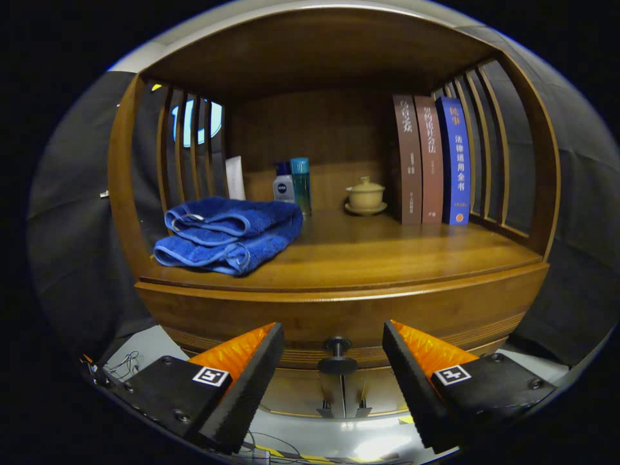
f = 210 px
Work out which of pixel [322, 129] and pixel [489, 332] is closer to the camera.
Should be pixel [489, 332].
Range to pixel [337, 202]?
Looks like 50 cm.
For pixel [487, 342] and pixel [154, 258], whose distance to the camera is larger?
pixel [154, 258]
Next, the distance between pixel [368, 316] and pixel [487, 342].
Straight line: 17 cm.
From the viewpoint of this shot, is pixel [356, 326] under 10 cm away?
No
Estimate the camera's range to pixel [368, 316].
Approximately 16 cm.
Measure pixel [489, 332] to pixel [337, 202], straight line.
Around 44 cm, point to point.
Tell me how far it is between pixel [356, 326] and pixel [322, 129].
Somewhere around 47 cm.
